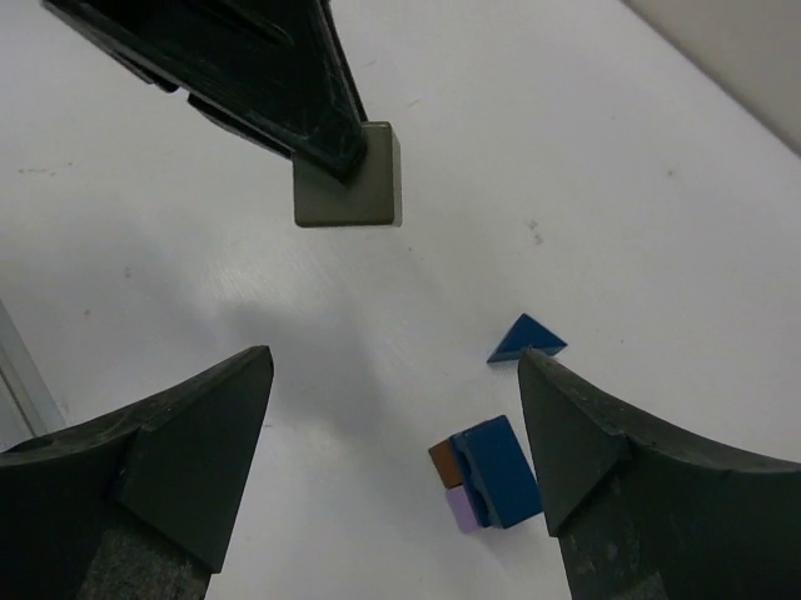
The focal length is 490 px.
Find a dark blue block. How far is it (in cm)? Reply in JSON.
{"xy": [498, 480], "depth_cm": 28.6}
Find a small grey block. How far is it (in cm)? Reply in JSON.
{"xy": [366, 199], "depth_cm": 14.1}
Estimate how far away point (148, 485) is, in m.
0.082
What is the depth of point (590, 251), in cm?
43.9
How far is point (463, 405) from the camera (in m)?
0.370
